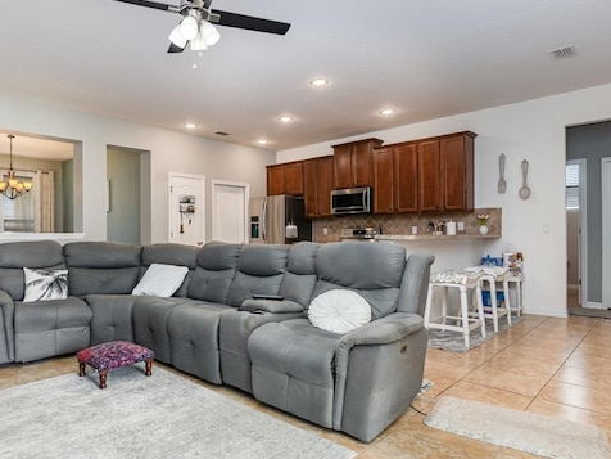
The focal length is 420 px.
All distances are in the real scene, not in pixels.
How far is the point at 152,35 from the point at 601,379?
4461mm

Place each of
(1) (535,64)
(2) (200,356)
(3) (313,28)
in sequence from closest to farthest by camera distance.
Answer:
(2) (200,356) < (3) (313,28) < (1) (535,64)

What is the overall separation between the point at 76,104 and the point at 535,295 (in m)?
6.59

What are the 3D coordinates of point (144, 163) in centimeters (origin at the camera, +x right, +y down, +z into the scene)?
(-262, -106, 655)

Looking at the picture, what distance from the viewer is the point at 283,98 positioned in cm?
526

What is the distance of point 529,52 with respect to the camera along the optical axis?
4246 millimetres

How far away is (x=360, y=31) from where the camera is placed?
363 centimetres

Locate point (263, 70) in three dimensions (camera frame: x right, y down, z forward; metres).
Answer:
(-0.45, -1.65, 4.35)

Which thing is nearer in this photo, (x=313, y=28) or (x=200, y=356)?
(x=200, y=356)

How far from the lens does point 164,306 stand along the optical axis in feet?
11.3

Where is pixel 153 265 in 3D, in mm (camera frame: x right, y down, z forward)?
(-1677, 395, 4413)

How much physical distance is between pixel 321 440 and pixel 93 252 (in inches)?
132

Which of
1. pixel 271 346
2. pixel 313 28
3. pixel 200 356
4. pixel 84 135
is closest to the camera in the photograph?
pixel 271 346

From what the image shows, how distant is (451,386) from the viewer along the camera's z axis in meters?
3.03

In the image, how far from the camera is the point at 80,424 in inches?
88.2

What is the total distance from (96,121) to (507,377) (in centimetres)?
582

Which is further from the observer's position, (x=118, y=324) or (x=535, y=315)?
(x=535, y=315)

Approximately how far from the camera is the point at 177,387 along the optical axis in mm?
2860

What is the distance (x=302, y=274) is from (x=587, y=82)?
4.31m

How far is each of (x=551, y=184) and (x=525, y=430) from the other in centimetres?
419

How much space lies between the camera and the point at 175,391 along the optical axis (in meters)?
2.78

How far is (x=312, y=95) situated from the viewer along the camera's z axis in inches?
205
